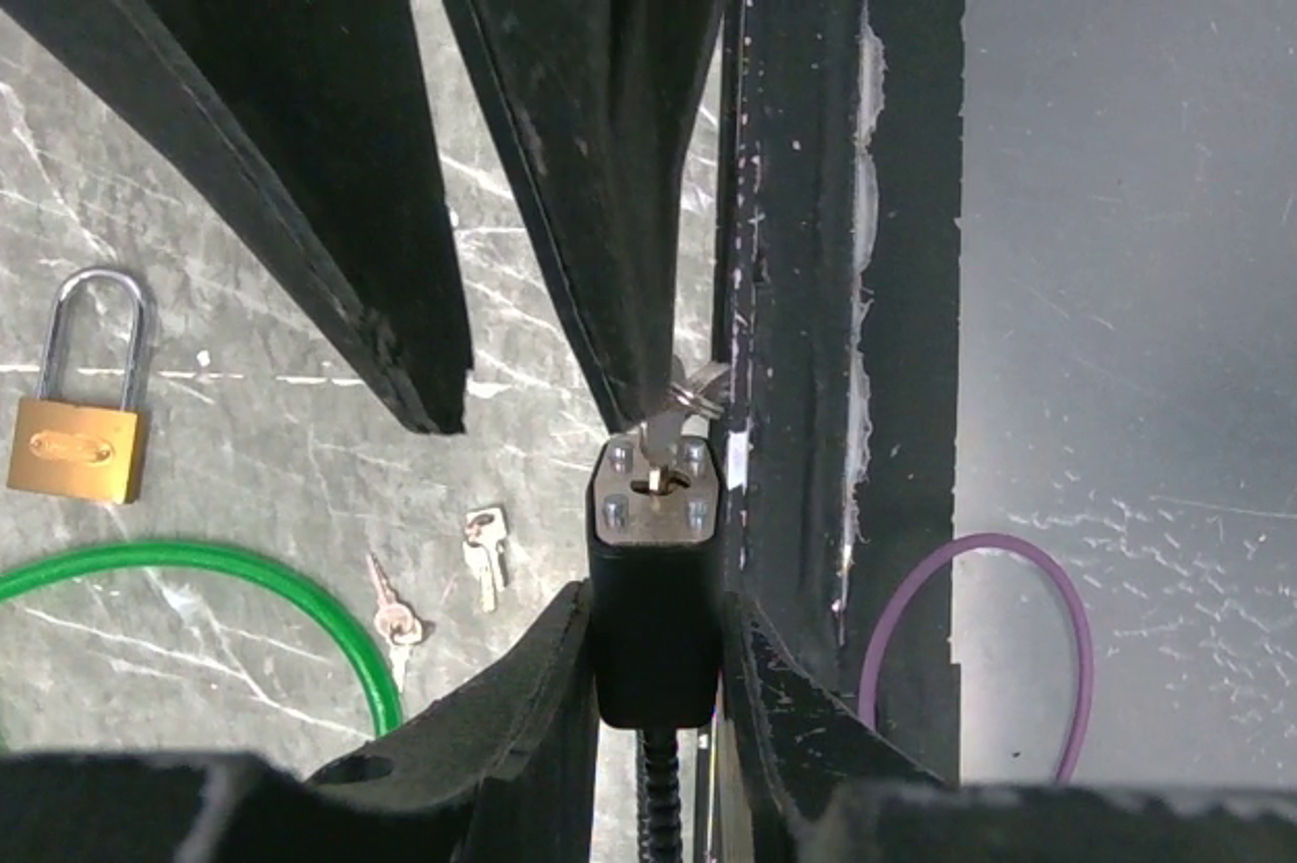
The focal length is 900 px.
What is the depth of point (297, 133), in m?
0.078
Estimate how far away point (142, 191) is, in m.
0.445
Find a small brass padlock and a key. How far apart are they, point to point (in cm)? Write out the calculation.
Small brass padlock: pixel (75, 440), depth ≈ 42.9 cm
Key: pixel (484, 523), depth ≈ 45.2 cm
Gap across the image ≈ 19.8 cm
Depth gap = 45.2 − 42.9 = 2.3 cm
Straight-line distance = √(gap across the image² + depth gap²) = √(19.8² + 2.3²) = 19.9 cm
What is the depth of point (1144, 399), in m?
0.468
